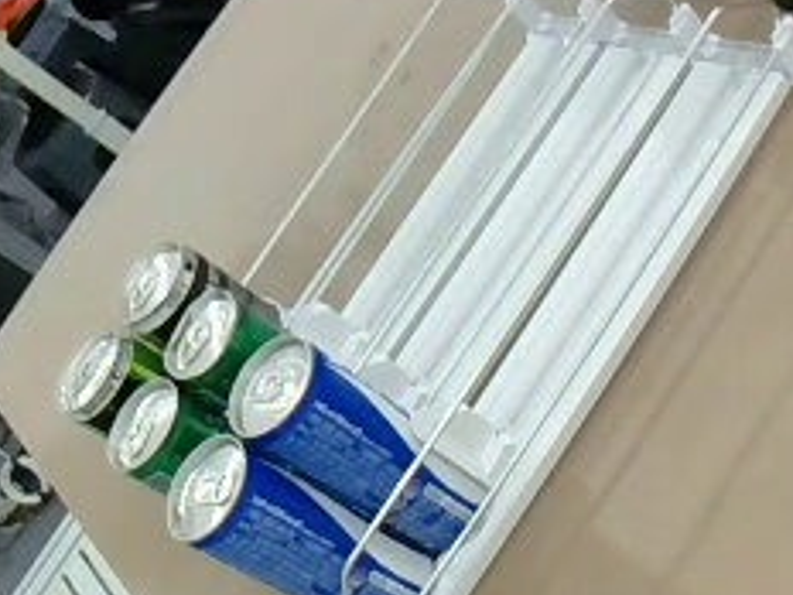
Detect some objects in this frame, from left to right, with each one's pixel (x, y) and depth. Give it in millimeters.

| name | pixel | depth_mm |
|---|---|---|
| green soda can | [97, 381] | 657 |
| green soda can | [162, 422] | 603 |
| green soda can | [220, 329] | 604 |
| blue soda can | [292, 405] | 530 |

